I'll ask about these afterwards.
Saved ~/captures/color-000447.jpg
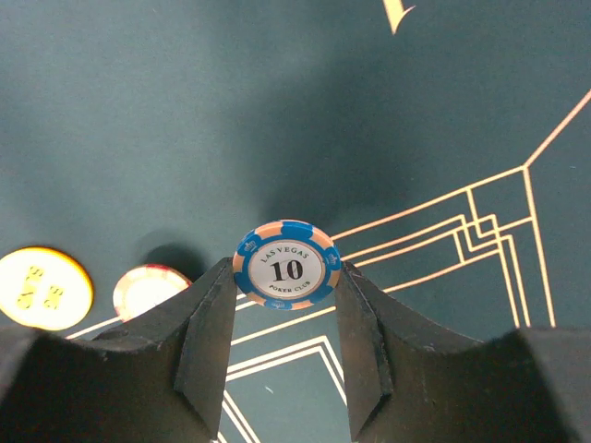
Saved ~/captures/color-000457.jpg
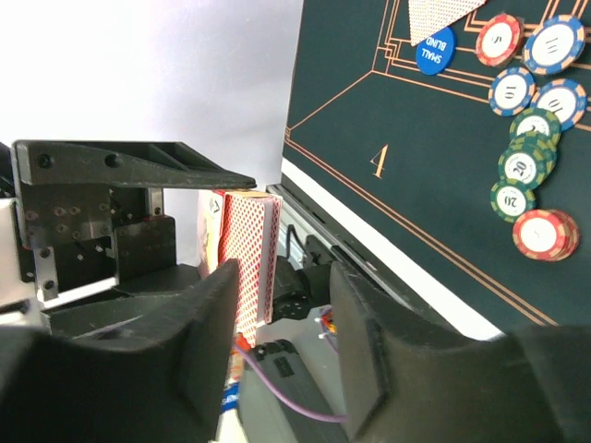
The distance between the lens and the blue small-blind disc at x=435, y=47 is thirty-seven centimetres.
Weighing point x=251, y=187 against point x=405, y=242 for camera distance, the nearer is point x=251, y=187.
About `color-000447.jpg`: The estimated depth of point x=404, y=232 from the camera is eighteen centimetres.
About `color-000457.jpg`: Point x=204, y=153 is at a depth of sixty-nine centimetres.
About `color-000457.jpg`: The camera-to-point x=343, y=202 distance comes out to fifty-five centimetres.
